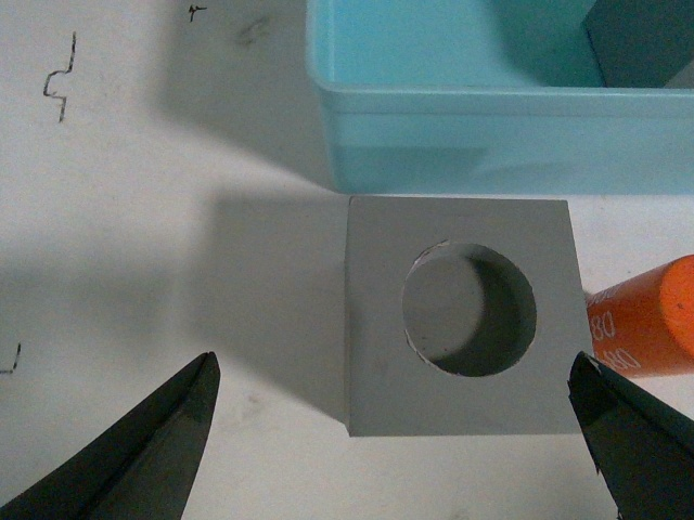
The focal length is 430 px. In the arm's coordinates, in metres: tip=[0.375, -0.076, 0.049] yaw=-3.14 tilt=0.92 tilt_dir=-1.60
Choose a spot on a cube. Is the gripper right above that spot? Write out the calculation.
Cube: at (461, 314)
Spot straight below the gripper: (363, 383)
Error right in the image: about 0.040 m
Error up in the image: about 0.029 m
Image right, in the arm's axes = (cos(yaw), sin(yaw)) = (cos(-3.14), sin(-3.14)) = (-1.000, -0.002)
Image up, in the arm's axes = (-sin(yaw), cos(yaw)) = (0.002, -1.000)
Move = error right * image right + error up * image up = 0.040 * (-1.000, -0.002) + 0.029 * (0.002, -1.000) = (-0.040, -0.029) m
New position = tip + move = (0.375, -0.076) + (-0.040, -0.029) = (0.335, -0.105) m
Length of the move = sqrt((-0.040)^2 + (-0.029)^2) = 0.049 m
Lined up (within 0.02 m)? 0.049 >= 0.02, so no
